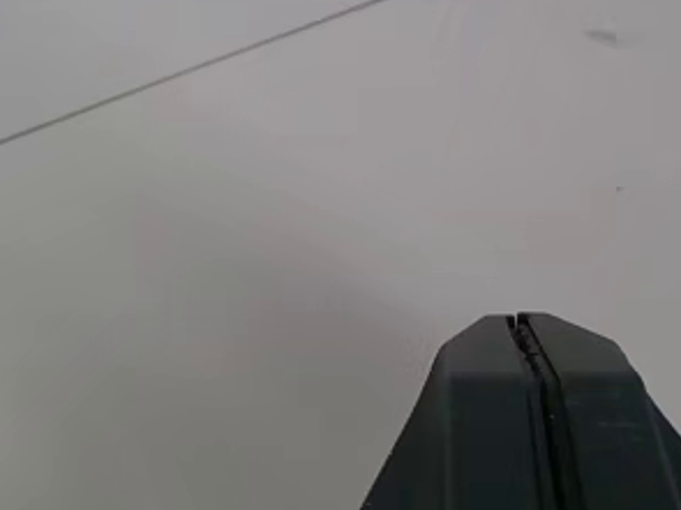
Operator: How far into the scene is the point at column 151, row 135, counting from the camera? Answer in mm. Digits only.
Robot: 184
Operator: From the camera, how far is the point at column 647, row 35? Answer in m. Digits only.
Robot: 0.206
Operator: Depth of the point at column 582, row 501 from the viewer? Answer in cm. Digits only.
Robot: 6.3
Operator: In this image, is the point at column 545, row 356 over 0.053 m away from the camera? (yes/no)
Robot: yes
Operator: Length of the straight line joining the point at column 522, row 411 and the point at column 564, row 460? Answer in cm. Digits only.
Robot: 0.5
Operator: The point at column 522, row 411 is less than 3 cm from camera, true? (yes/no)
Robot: no
